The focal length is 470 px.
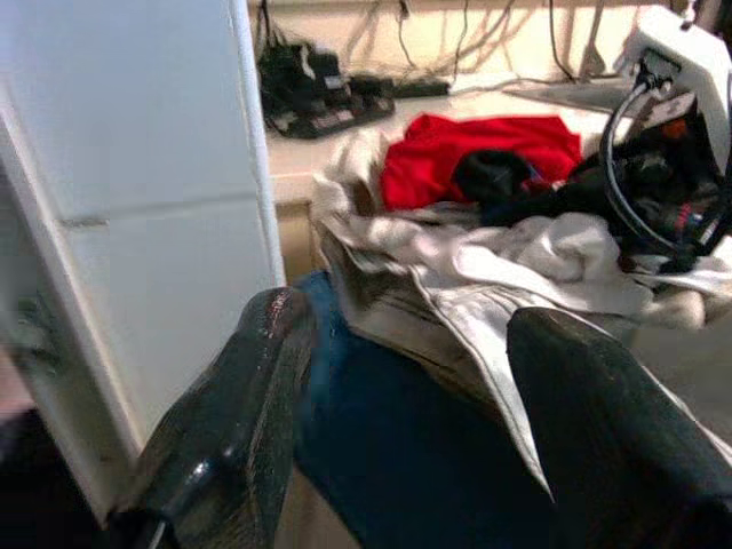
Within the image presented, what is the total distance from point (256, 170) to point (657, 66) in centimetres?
24.7

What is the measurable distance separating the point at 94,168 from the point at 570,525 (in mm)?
299

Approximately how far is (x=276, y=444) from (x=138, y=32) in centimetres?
26.5

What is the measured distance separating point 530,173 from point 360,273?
16.1 cm

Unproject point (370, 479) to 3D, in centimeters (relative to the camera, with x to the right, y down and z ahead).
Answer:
(0.0, 12.1, 27.3)

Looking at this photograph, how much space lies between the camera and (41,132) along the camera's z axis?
0.840 ft

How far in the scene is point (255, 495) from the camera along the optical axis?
6.1 centimetres

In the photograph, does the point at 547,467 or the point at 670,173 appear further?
the point at 670,173

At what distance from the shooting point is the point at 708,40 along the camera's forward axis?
248 mm

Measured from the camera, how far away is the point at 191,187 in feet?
0.979

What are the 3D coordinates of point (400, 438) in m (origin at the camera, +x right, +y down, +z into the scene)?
(0.018, 0.096, 0.271)

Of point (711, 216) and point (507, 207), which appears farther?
point (507, 207)

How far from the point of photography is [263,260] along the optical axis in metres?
0.348

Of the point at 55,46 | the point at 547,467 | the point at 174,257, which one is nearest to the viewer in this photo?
the point at 547,467

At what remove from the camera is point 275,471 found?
6.8 centimetres

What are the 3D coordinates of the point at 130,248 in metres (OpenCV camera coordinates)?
(-0.157, -0.017, 0.304)

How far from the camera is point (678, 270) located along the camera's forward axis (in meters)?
0.281

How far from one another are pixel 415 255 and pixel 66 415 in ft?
0.915

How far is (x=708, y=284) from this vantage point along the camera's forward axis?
0.272m

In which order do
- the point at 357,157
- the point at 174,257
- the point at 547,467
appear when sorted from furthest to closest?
the point at 357,157, the point at 174,257, the point at 547,467

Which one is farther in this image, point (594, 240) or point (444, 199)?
point (444, 199)

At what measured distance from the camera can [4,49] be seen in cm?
23.4

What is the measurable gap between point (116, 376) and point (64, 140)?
0.175m
